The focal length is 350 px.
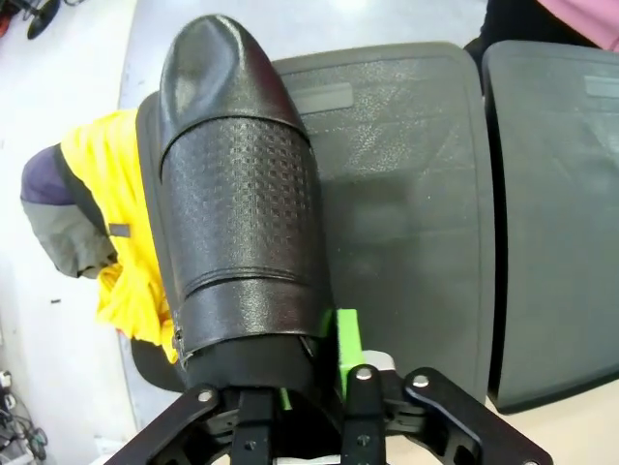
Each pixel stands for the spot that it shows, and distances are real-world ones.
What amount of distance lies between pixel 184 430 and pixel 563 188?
0.232 m

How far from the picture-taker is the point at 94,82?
56.55 inches

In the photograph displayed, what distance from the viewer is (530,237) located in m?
0.188

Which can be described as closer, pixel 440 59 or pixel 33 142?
pixel 440 59

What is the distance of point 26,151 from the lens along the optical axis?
151.3 centimetres

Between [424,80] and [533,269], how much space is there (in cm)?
13.4

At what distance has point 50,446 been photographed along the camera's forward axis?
1.451m

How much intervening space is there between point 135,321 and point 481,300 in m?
0.751

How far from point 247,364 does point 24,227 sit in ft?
6.912

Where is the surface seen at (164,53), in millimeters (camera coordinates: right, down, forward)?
(-672, -843, 1363)

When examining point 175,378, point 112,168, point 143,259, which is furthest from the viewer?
point 175,378

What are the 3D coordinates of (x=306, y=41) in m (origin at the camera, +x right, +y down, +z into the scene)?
(-0.020, -0.743, 1.190)

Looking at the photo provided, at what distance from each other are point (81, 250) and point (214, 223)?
26.75 inches

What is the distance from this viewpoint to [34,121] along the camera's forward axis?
1.512 meters

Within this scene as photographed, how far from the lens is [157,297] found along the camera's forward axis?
2.270 ft

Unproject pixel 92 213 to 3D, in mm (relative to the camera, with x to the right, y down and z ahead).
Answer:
(-424, -47, 589)

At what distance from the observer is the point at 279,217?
0.405 feet

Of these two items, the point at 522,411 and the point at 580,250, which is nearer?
the point at 580,250

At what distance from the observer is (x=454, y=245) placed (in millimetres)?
194

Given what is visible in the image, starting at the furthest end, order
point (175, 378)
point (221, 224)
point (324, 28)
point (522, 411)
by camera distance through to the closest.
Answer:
point (324, 28) → point (175, 378) → point (522, 411) → point (221, 224)

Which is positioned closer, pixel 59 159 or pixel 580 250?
pixel 580 250

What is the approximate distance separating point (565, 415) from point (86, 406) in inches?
76.83

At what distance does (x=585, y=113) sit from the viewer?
0.166m
